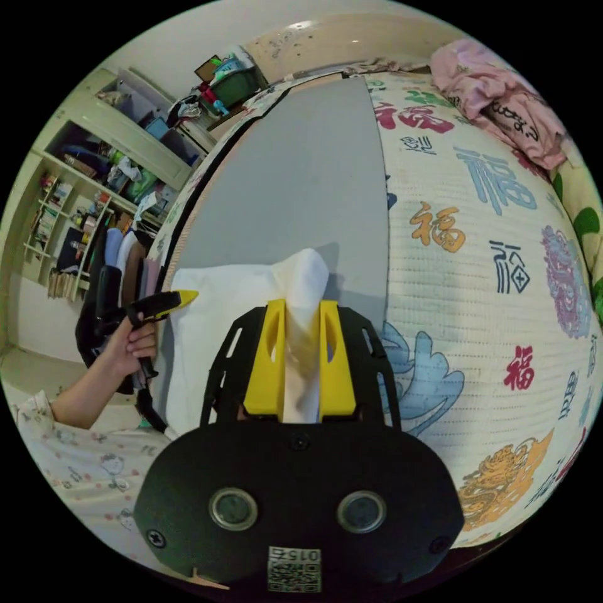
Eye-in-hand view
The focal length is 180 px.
**Checking: how far is pixel (456,292) from my camera right now? In centimetres, please.**
That's 15.3 cm.

**Checking: how far is pixel (230,203) from my camera right now? In centimetres, please.**
That's 36.3 cm.

**Checking: how far is pixel (347,460) from my camera right now? In centimetres, please.**
That's 3.9 cm.

